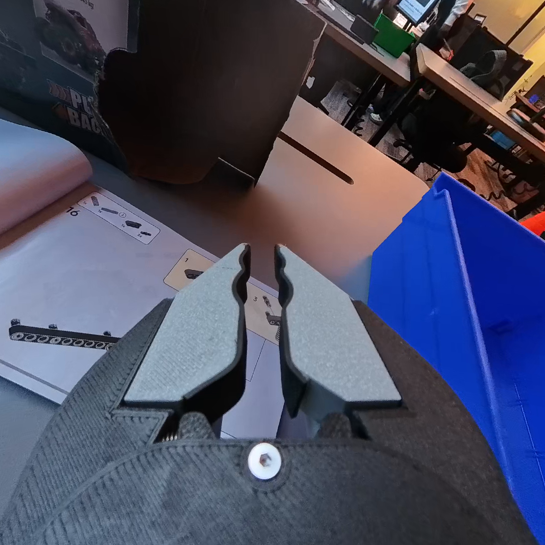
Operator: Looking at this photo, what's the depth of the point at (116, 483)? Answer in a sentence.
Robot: The point at (116, 483) appears at a camera distance of 4.6 centimetres.
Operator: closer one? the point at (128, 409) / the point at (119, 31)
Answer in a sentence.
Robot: From the camera's viewpoint, the closer of the point at (128, 409) and the point at (119, 31) is the point at (128, 409).
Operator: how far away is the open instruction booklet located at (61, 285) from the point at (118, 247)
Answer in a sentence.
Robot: The estimated distance from the open instruction booklet located at (61, 285) to the point at (118, 247) is 4.1 centimetres.
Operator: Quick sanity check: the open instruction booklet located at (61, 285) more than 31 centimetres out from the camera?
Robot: no
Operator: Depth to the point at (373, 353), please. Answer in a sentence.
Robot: The range from the camera to the point at (373, 353) is 7.7 centimetres.
